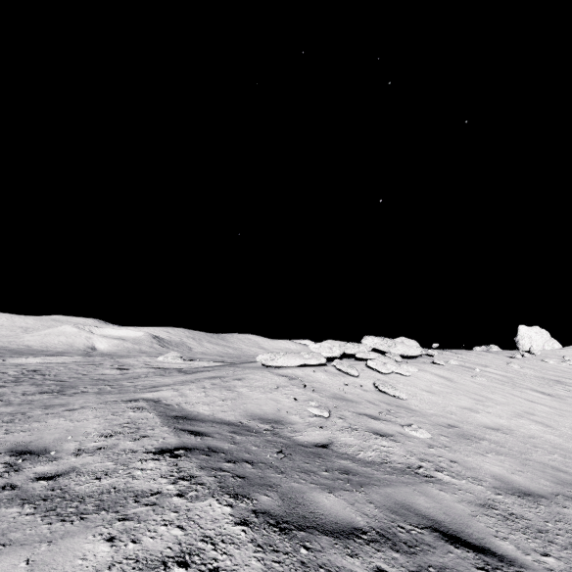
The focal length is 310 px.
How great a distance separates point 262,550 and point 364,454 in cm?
358

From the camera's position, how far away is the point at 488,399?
10703 millimetres

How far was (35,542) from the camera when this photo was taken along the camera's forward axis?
2.33 metres

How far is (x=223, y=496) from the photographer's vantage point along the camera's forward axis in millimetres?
3004

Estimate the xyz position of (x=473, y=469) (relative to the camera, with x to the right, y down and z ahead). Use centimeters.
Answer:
(320, 317, 541)

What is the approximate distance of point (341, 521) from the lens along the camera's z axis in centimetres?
305

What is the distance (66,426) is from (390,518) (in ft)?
19.1

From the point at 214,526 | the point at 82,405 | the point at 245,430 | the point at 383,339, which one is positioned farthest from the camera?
the point at 383,339

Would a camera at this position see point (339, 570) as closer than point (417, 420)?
Yes

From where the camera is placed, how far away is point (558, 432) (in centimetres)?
882

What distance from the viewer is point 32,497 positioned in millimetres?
3206

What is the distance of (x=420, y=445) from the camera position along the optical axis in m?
6.11

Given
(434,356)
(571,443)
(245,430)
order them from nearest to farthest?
(245,430), (571,443), (434,356)

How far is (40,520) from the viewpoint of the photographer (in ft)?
8.78

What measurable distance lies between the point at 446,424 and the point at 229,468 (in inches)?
251

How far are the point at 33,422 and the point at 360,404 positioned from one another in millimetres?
7434

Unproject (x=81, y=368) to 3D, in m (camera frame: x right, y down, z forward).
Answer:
(-11.97, 4.95, 18.10)

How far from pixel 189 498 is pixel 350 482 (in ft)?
6.89

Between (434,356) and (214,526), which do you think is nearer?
(214,526)

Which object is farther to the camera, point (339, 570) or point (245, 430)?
point (245, 430)

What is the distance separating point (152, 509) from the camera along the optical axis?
9.11ft

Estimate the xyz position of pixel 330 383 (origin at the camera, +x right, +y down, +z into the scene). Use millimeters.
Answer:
(1400, 3140, 9927)

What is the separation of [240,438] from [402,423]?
398cm
